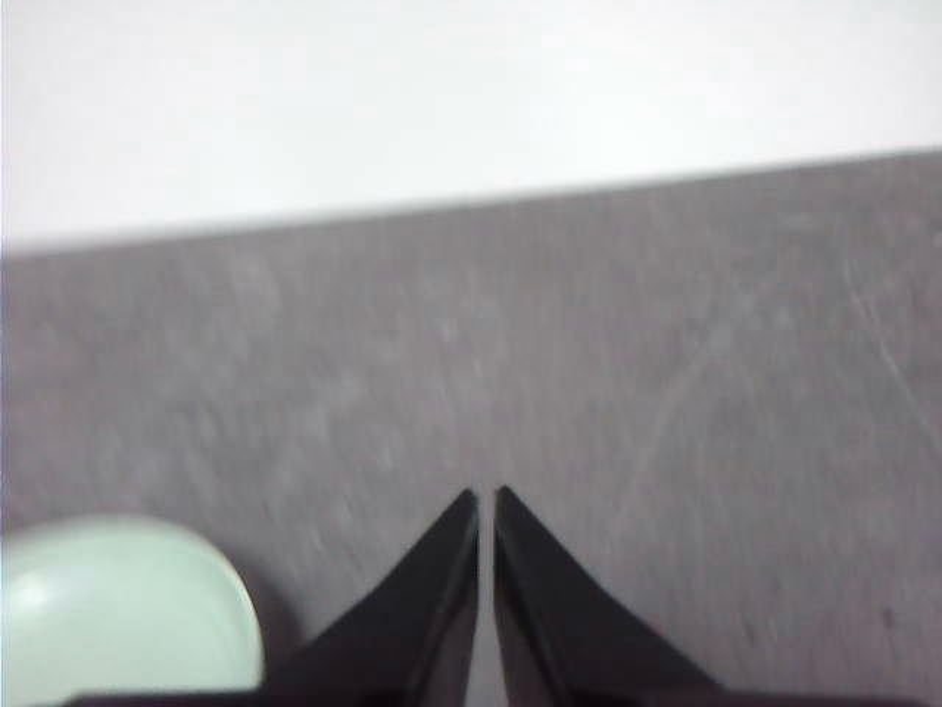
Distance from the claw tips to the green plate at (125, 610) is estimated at 25.4 centimetres.
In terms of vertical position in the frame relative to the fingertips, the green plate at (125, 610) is further down.
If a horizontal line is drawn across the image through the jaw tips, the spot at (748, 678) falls below it.
